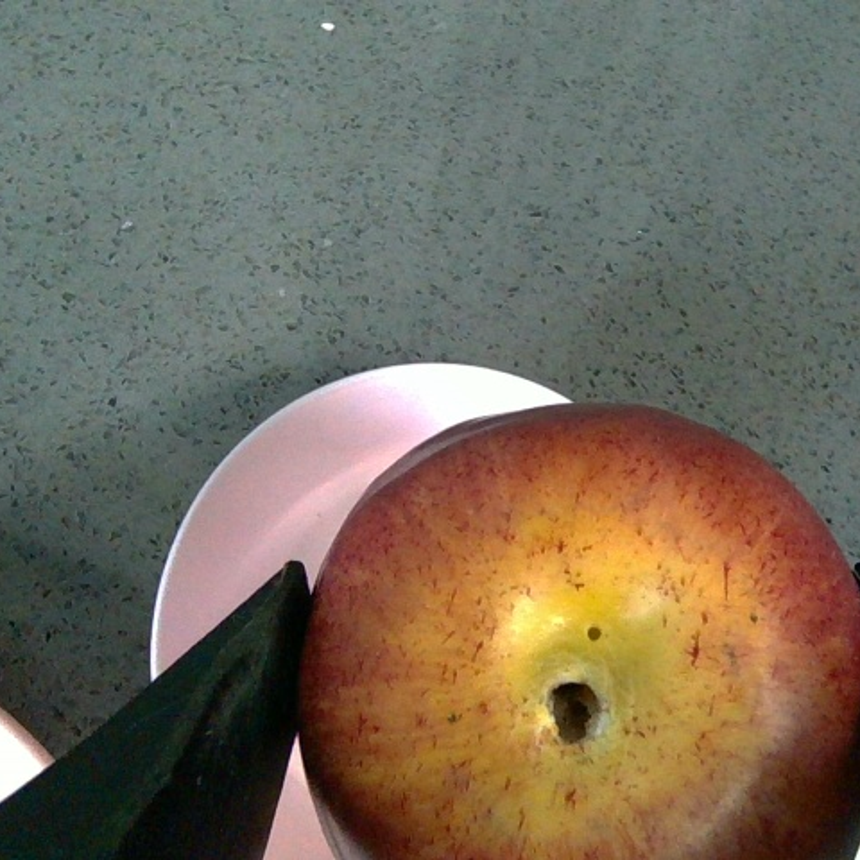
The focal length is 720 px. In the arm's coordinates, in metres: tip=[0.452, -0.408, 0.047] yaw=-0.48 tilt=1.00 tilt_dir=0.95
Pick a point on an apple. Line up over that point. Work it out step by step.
Apple: pixel (590, 640)
Spot straight below the gripper: (567, 590)
Gap right in the picture ≈ -0.007 m (measured parallel to the ground, though from here the point appears right of the landing spot)
Gap up in the picture ≈ -0.011 m
Picture right, in the arm's axes = (cos(yaw), sin(yaw)) = (cos(-0.48), sin(-0.48)) = (0.887, -0.462)
Picture up, in the arm's axes = (-sin(yaw), cos(yaw)) = (0.462, 0.887)
Move = gap right × picture right + gap up × picture up = -0.007 × (0.887, -0.462) + (-0.011) × (0.462, 0.887) = (-0.011, -0.007) m
Goal = tip + move = (0.452, -0.408) + (-0.011, -0.007) = (0.441, -0.415) m
Distance to move = √((-0.011)² + (-0.007)²) = 0.013 m
Lined up already (within 0.02 m)? 0.013 < 0.02, so yes
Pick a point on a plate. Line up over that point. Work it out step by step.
Plate: pixel (276, 500)
Spot straight below the gripper: (567, 590)
Gap right in the picture ≈ -0.048 m
Gap up in the picture ≈ 0.035 m
Picture right, in the arm's axes = (cos(yaw), sin(yaw)) = (cos(-0.48), sin(-0.48)) = (0.887, -0.462)
Picture up, in the arm's axes = (-sin(yaw), cos(yaw)) = (0.462, 0.887)
Move = gap right × picture right + gap up × picture up = -0.048 × (0.887, -0.462) + 0.035 × (0.462, 0.887) = (-0.026, 0.053) m
Goal = tip + move = (0.452, -0.408) + (-0.026, 0.053) = (0.426, -0.355) m
Distance to move = √((-0.026)² + 0.053²) = 0.059 m
Lined up already (within 0.02 m)? 0.059 ≥ 0.02, so no
